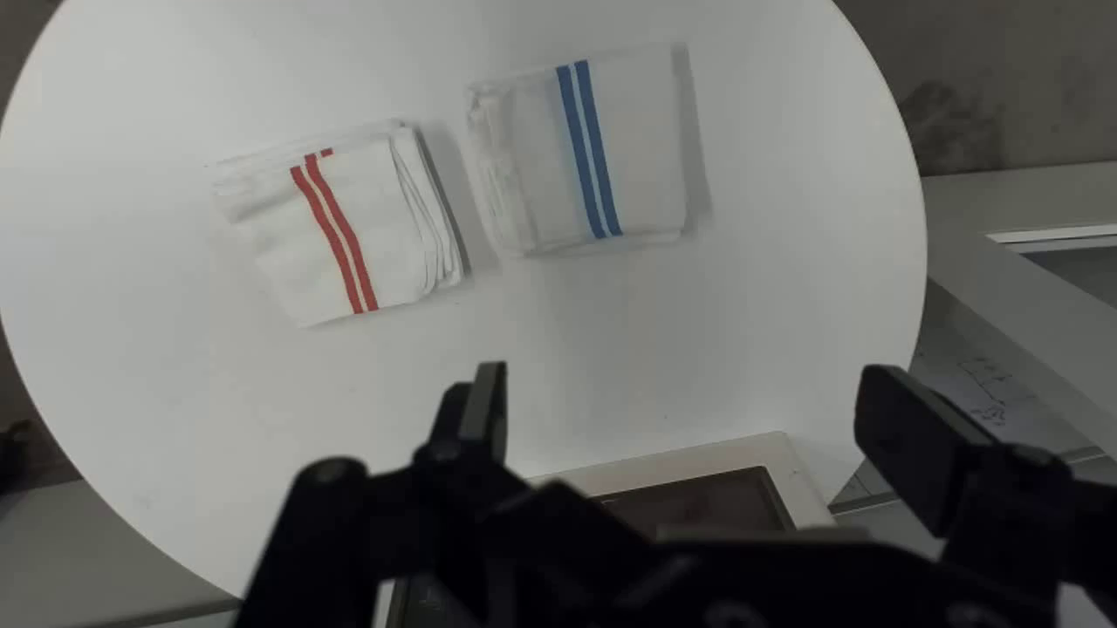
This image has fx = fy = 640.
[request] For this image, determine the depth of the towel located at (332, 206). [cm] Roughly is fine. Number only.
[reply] 55
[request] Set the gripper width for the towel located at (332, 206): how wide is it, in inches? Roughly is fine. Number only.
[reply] 7
